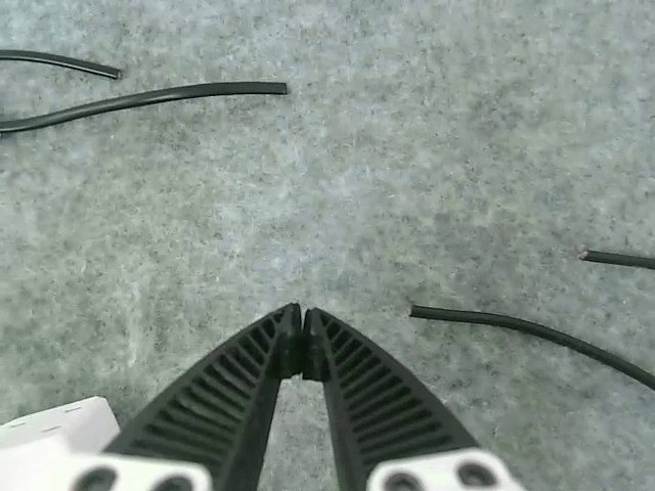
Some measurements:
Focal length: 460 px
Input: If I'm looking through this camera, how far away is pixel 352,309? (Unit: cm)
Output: ~18.5 centimetres
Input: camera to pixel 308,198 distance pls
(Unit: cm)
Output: ~19.6 centimetres
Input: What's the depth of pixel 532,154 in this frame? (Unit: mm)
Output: ~198 millimetres
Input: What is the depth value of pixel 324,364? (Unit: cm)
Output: ~11.1 centimetres
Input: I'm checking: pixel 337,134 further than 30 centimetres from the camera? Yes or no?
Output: no
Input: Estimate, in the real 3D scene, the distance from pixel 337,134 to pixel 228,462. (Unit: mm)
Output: ~152 millimetres
